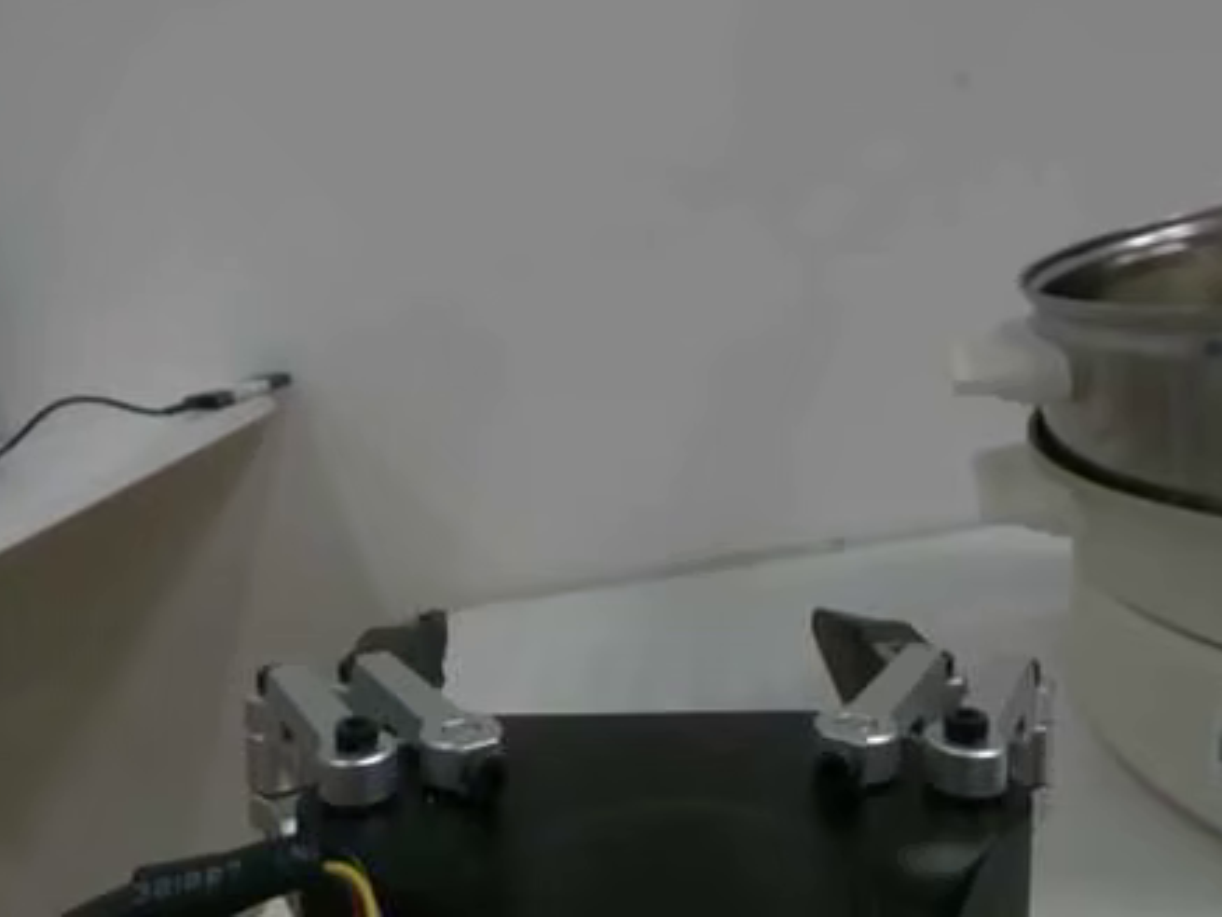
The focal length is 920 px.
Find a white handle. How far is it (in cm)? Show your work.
Location: (1008, 364)
Opposite edges: (952, 362), (1066, 362)
Span in pixels = 1066 - 952 = 114 px
Actual span ≈ 4.6 cm
Distance from the camera = focal length * actual span / span in pixels = 920 * 4.6 / 114 = 37.1 cm
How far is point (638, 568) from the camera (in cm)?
74.1
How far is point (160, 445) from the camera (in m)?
0.592
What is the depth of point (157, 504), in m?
0.793
